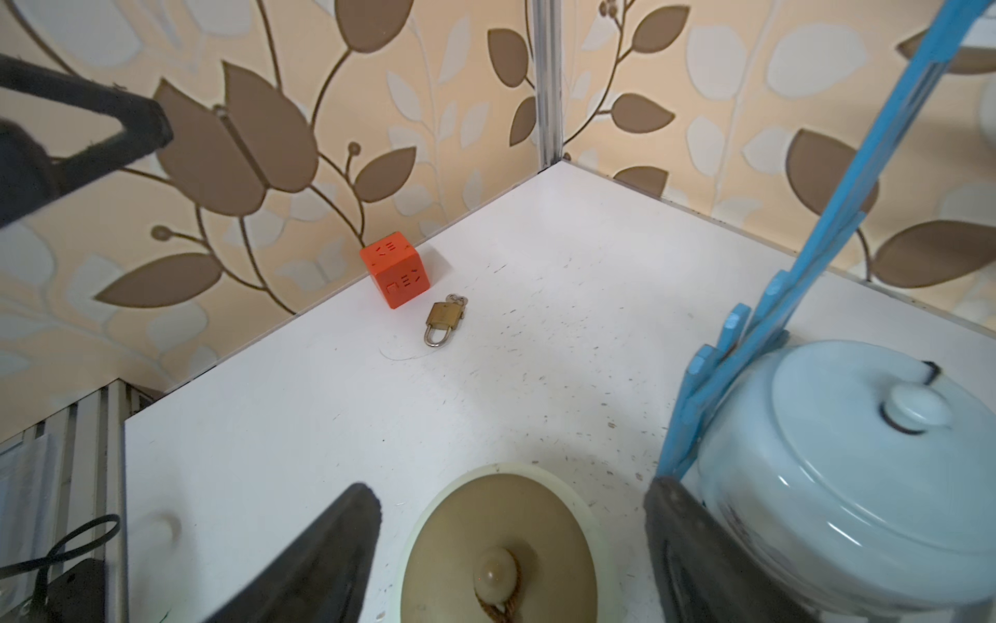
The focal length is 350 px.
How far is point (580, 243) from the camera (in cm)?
49.7
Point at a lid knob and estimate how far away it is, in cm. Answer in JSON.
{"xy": [914, 407], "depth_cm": 15.7}
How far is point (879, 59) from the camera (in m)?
0.30
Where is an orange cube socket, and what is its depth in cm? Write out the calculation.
Pixel: (392, 260)
Opposite edges: (374, 281), (419, 255)
Size in pixels = √((419 - 374)² + (281 - 255)²) = 52 px
Real size ≈ 6.1 cm
Depth = focal length · real size / size in pixels = 350 · 6.1 / 52 = 41.1 cm
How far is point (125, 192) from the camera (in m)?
0.36
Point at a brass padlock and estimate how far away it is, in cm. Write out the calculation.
Pixel: (447, 312)
Opposite edges: (428, 345), (457, 295)
Size in pixels = √((457 - 428)² + (345 - 295)²) = 58 px
Real size ≈ 7.2 cm
Depth = focal length · real size / size in pixels = 350 · 7.2 / 58 = 43.4 cm
